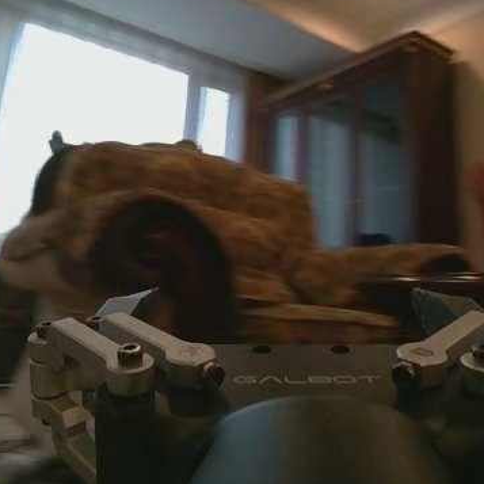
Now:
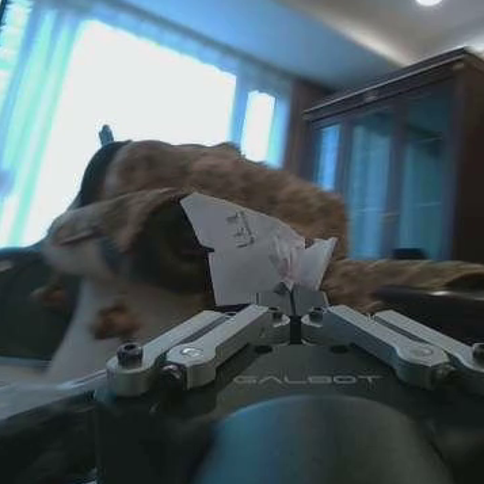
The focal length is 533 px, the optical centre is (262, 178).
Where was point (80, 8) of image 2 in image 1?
[19, 11]
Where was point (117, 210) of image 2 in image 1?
[73, 219]
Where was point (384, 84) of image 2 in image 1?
[338, 73]
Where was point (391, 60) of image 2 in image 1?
[343, 47]
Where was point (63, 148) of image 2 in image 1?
[11, 158]
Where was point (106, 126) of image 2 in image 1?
[57, 132]
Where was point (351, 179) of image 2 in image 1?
[312, 170]
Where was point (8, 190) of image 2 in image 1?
out of view
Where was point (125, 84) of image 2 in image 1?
[73, 88]
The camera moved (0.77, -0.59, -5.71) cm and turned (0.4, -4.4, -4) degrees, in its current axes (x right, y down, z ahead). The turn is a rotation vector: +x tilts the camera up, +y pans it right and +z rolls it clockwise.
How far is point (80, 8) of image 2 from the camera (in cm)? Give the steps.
Same point in image 1: (19, 11)
Lens distortion: small
With the camera's turn undone = (19, 11) rotated by (-0.4, 4.4, 4) degrees = (79, 5)
Parallax in y = 5 - 8 = -3 px, too small to triangulate
Depth by eye ≈ 362.7 cm
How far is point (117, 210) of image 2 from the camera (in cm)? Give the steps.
Same point in image 1: (73, 219)
Lens distortion: small
With the camera's turn undone = (73, 219) rotated by (-0.4, 4.4, 4) degrees = (115, 210)
Parallax in x = 115 - 117 = -2 px, too small to triangulate
Depth by eye ≈ 113.9 cm
